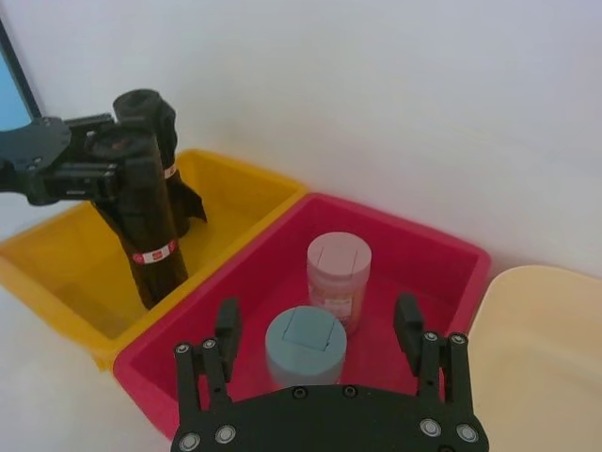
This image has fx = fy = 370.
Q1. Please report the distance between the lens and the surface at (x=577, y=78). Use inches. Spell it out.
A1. nine inches

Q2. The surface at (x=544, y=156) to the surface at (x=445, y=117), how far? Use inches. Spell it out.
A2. three inches

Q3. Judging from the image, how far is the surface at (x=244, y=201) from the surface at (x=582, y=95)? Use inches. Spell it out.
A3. thirteen inches

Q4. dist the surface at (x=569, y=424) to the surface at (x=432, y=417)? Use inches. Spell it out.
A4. ten inches

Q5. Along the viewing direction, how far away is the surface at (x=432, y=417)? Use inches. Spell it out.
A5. four inches

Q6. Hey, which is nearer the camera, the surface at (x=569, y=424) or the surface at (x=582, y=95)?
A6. the surface at (x=582, y=95)

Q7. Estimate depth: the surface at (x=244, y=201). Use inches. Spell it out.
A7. seventeen inches

